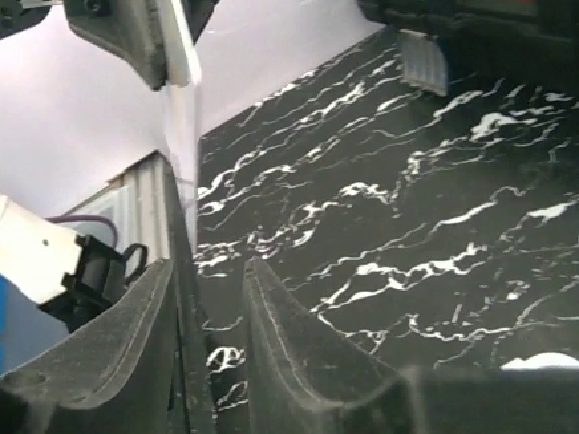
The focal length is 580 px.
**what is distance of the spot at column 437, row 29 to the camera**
0.586 metres.

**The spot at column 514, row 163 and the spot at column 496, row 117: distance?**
Best guess: 0.067 metres.

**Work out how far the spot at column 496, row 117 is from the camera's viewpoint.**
The depth is 0.606 metres.

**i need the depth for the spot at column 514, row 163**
Roughly 0.563 metres.

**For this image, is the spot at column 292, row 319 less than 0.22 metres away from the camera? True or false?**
True.

